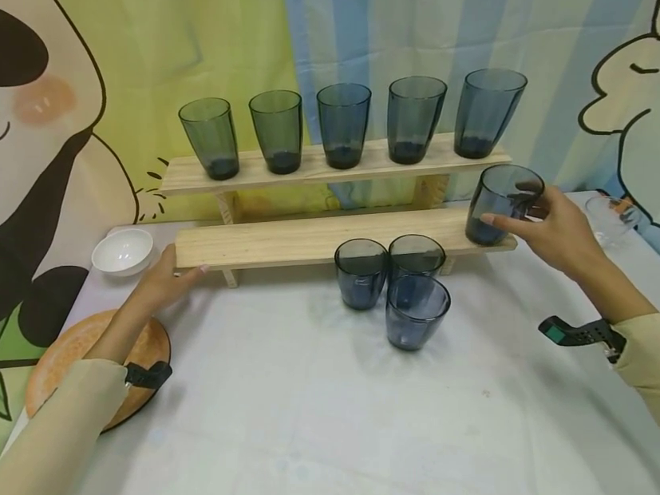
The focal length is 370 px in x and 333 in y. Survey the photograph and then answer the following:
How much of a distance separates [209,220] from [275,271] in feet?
0.72

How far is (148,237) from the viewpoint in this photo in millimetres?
661

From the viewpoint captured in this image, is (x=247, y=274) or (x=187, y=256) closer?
(x=187, y=256)

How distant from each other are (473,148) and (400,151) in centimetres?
10.9

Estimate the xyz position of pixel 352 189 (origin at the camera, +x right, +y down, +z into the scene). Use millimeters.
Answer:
(44, -128, 752)

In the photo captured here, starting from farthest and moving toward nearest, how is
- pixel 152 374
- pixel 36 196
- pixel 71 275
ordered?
pixel 71 275 > pixel 36 196 > pixel 152 374

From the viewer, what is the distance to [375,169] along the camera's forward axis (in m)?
0.59

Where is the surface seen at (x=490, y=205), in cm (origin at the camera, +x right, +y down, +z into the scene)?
(21.2, -6.3, 52.8)

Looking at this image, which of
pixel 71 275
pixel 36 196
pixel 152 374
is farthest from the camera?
pixel 71 275

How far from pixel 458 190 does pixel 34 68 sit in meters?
0.76

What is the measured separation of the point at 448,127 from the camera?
674 millimetres

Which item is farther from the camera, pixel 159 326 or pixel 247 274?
pixel 247 274

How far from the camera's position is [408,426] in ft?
1.64

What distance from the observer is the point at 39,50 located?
473mm

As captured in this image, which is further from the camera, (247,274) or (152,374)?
(247,274)

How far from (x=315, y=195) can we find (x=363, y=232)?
0.16 metres

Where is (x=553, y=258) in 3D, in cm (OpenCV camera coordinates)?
(26.1, 1.4, 48.1)

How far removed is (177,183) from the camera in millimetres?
579

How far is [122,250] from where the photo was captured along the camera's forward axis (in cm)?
65.9

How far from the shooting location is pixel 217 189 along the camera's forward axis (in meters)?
0.58

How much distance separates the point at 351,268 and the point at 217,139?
287 millimetres

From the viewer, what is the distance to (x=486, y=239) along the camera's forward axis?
60.4 centimetres

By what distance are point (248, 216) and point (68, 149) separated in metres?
0.35
